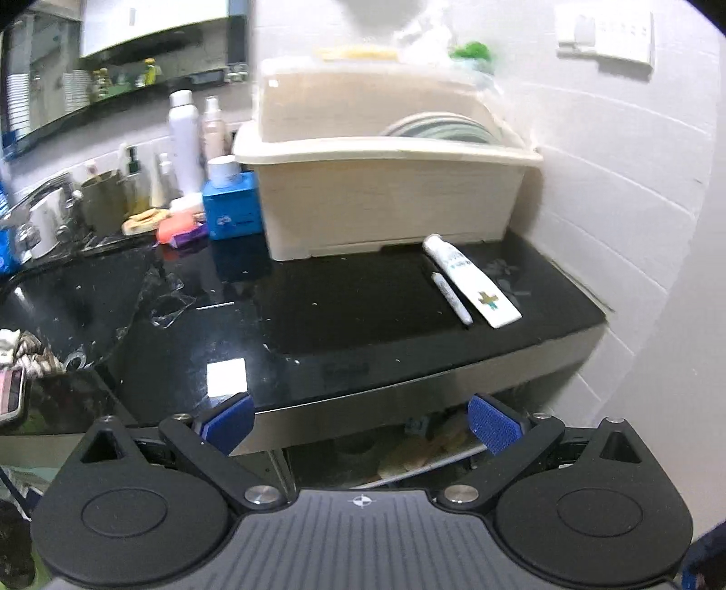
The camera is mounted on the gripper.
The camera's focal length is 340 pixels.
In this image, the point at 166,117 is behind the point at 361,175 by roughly 10 cm.
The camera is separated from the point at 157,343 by 31 cm.
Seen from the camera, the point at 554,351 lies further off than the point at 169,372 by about 8 cm.
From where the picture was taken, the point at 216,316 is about 34 cm away.
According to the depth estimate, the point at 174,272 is 41 cm from the camera.
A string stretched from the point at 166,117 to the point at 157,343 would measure 46 cm.
